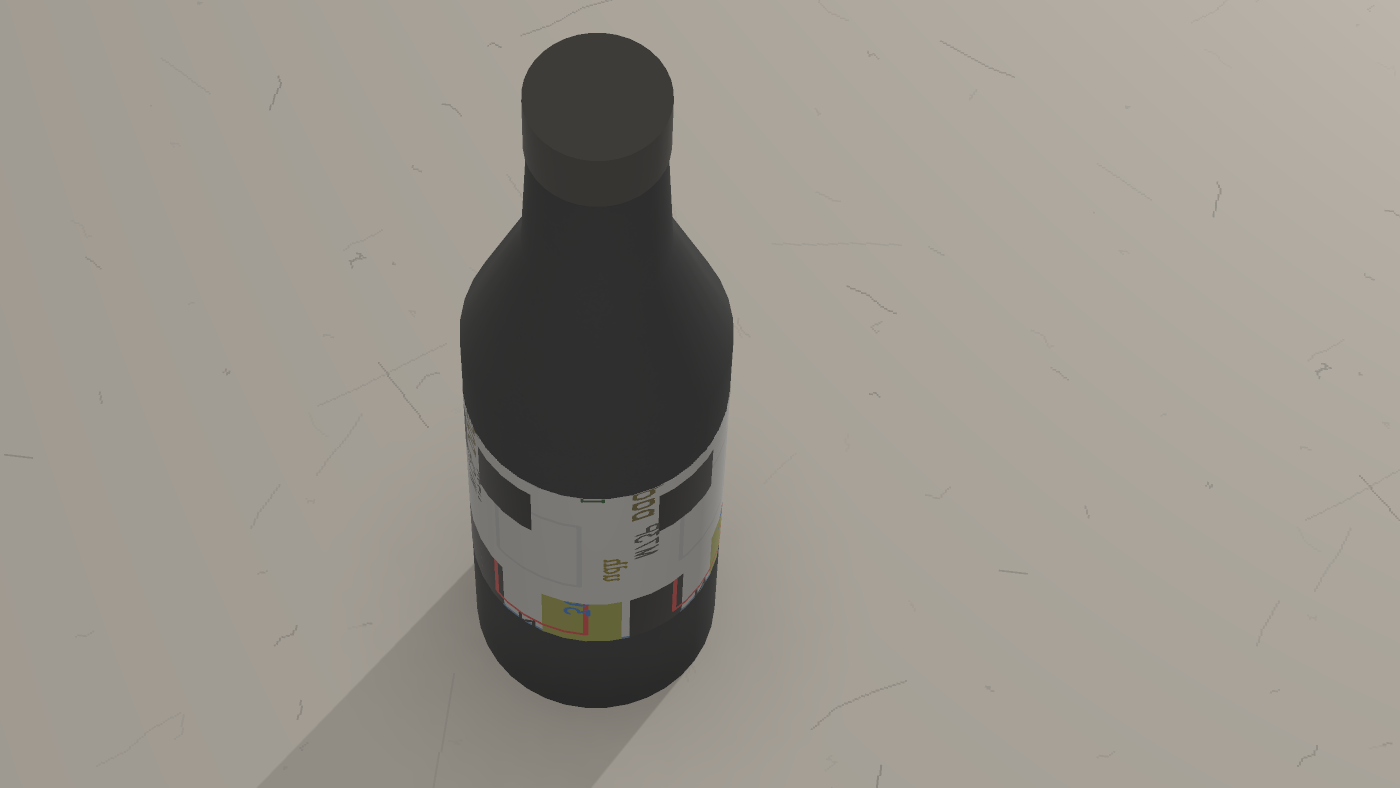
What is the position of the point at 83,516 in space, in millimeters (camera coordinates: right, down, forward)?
(-157, 31, 920)

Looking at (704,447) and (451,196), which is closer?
(704,447)

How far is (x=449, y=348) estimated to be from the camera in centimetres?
94.6

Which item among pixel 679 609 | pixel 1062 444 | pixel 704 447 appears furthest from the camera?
pixel 1062 444

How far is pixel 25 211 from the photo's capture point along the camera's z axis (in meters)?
0.96

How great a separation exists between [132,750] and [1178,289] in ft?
0.98

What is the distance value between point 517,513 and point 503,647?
0.08 m

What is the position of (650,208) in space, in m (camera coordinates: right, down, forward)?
(-0.010, -0.037, 0.728)

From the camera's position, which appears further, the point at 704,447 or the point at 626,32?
the point at 626,32

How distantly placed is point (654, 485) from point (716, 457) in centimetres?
2.4

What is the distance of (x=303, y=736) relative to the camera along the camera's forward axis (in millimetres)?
893

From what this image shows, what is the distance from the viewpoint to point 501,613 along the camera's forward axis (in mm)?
874

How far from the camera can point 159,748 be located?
0.89 metres

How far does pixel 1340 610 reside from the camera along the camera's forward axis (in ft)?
3.01

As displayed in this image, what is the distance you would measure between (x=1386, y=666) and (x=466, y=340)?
0.27m

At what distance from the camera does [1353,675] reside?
35.75 inches

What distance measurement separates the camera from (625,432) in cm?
77.5

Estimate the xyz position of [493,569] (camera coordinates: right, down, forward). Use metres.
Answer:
(-0.049, 0.042, 0.856)

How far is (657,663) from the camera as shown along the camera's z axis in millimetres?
885

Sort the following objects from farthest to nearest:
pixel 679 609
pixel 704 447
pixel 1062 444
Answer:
pixel 1062 444
pixel 679 609
pixel 704 447

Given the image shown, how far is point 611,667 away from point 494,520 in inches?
2.56

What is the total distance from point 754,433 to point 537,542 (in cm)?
12.7

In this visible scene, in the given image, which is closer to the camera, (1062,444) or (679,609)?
(679,609)
